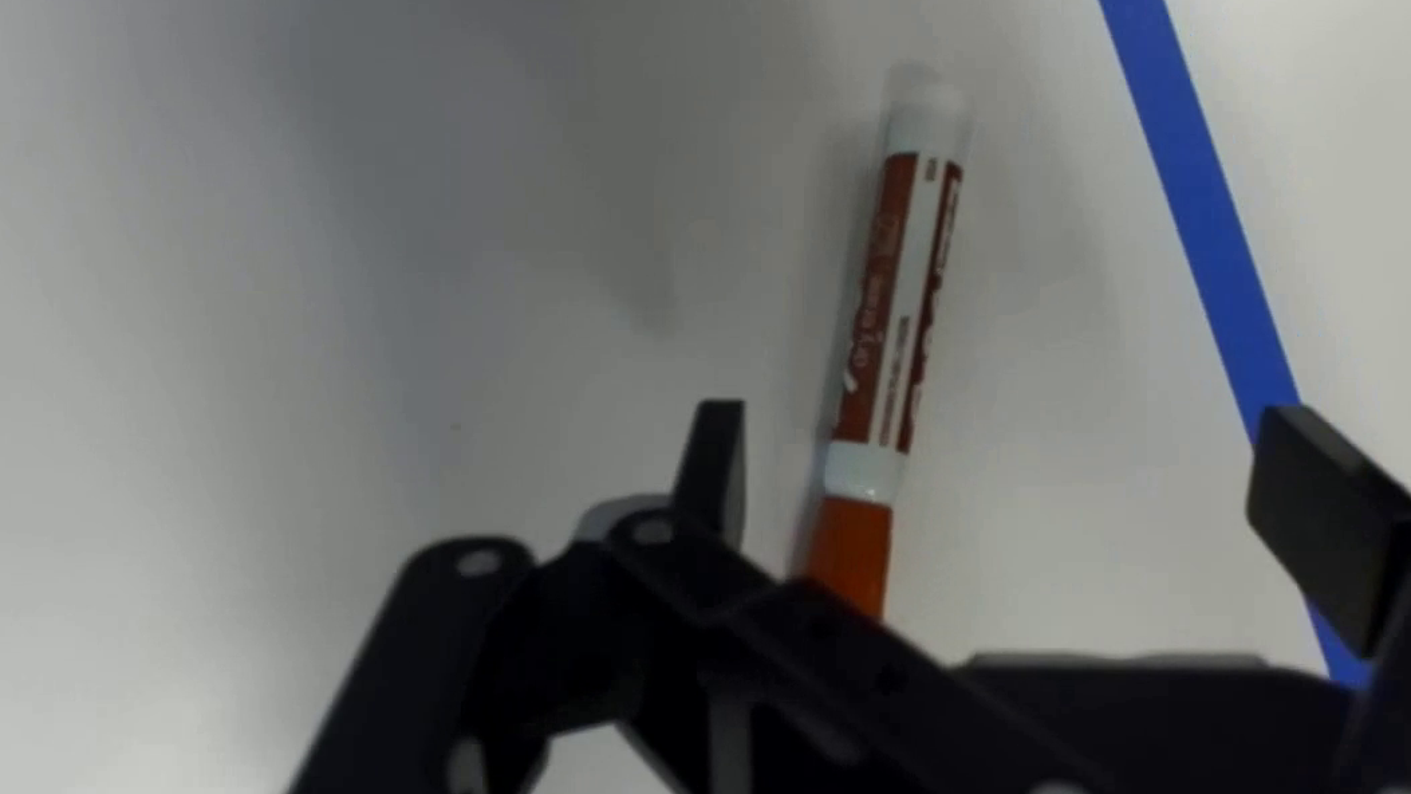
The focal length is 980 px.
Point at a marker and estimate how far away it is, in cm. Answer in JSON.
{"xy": [902, 301], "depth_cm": 20.9}
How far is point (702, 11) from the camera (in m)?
0.212
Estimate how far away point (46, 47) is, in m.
0.161
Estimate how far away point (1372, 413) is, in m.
0.290
